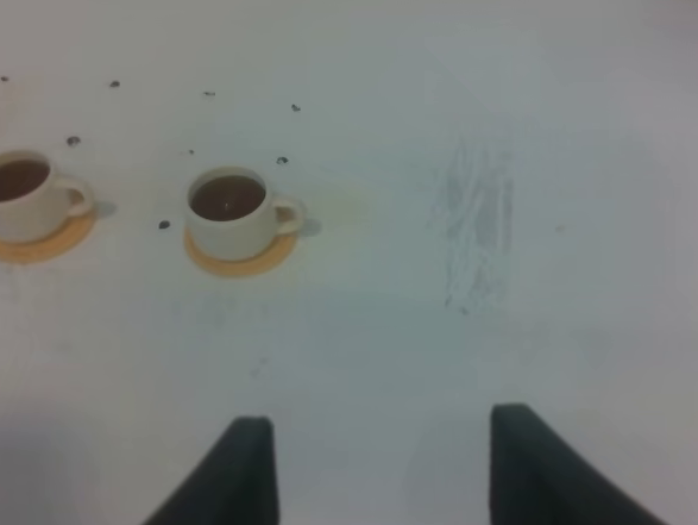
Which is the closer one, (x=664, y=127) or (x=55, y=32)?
(x=664, y=127)

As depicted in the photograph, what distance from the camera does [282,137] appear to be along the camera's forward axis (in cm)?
53.6

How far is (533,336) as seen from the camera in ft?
1.35

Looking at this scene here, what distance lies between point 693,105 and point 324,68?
28.8 cm

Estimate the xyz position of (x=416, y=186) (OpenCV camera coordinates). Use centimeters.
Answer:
(4.7, -5.3, 49.9)

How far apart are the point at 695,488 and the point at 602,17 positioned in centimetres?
43.5

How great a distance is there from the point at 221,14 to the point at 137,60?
0.09m

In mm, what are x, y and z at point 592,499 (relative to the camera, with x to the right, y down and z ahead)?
(29, 28, 87)

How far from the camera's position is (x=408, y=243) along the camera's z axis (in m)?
0.46

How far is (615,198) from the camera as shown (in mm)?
486

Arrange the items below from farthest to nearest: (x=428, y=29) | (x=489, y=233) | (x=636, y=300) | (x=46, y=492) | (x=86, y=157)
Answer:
(x=428, y=29) > (x=86, y=157) > (x=489, y=233) > (x=636, y=300) > (x=46, y=492)

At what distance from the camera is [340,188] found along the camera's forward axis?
49.8cm

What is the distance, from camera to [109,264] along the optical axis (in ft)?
1.50

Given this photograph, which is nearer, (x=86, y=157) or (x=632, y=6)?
(x=86, y=157)

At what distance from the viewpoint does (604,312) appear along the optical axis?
1.387ft

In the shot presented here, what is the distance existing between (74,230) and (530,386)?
0.997 feet

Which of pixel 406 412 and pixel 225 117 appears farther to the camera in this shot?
pixel 225 117

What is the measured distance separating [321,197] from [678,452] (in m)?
0.27

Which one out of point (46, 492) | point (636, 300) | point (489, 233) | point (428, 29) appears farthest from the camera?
point (428, 29)

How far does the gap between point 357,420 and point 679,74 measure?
1.311ft

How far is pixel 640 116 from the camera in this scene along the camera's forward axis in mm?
543

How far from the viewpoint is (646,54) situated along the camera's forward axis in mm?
596

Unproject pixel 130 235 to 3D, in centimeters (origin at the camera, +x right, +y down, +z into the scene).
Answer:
(-14.5, -1.8, 47.4)
